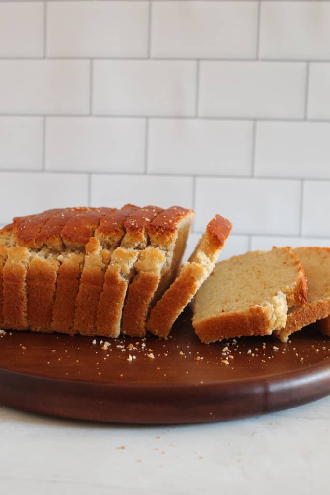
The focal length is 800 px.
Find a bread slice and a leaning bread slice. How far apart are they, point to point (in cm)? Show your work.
Bread slice: at (122, 270), depth ≈ 52.8 cm
Leaning bread slice: at (98, 267), depth ≈ 53.2 cm
Gap across the image ≈ 1.6 cm
Depth gap = 53.2 - 52.8 = 0.4 cm
Total distance = √(gap across the image² + depth gap²) = √(1.6² + 0.4²) = 1.6 cm
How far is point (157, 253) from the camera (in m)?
0.524
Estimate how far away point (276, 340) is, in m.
0.526
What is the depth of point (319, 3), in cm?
79.1
